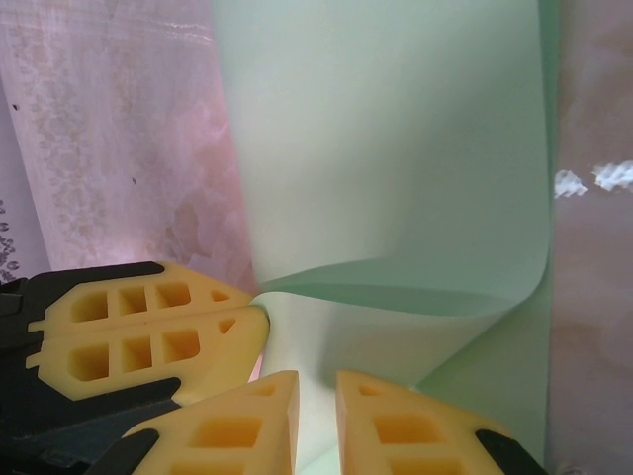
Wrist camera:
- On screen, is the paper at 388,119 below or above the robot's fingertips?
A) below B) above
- B
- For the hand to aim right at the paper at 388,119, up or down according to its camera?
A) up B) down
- A
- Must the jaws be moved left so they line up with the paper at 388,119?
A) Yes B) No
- B
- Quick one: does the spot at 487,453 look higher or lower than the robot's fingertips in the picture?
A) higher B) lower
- B
